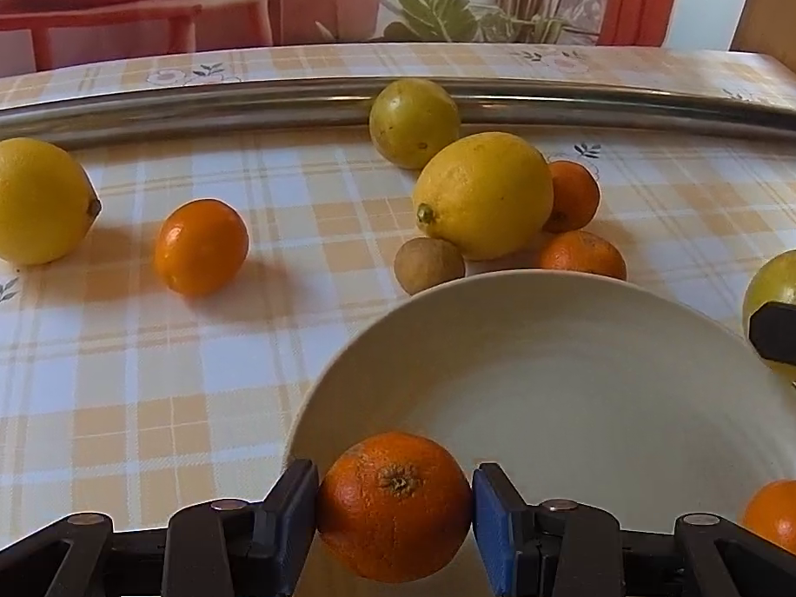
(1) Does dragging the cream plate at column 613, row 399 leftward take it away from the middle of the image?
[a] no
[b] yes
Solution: [a] no
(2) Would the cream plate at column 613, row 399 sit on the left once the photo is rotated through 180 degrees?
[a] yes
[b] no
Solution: [a] yes
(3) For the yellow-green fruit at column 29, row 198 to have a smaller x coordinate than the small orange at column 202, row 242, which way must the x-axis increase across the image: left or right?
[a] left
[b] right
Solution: [b] right
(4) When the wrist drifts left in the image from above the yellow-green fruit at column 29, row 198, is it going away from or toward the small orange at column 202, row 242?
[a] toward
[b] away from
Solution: [b] away from
